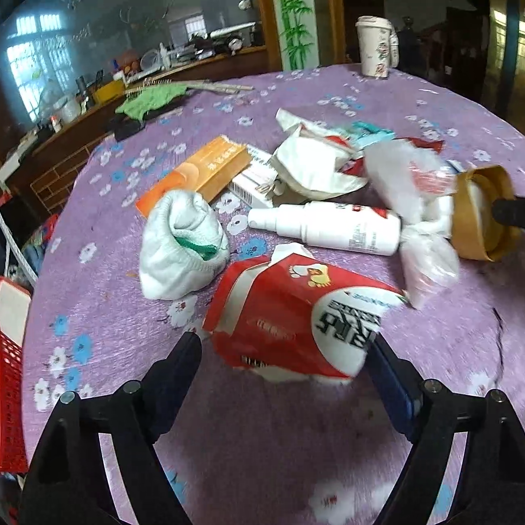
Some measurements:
1. Comparing closeness to the camera, which of these claims is accurate: the white bottle at pixel column 328, row 225 is nearer or the white tumbler is nearer?
The white bottle is nearer.
2. Which way must the camera pan, right or left, for the white tumbler to leave the frame without ever passing the middle?
Left.
3. In the picture, is moving to the white tumbler from the centre a move away from or towards the left edge?
Away from.
4. Which would a lidar pulse from the camera bounce back from sooner: the white tumbler or the white bottle at pixel column 328, row 225?
The white bottle.
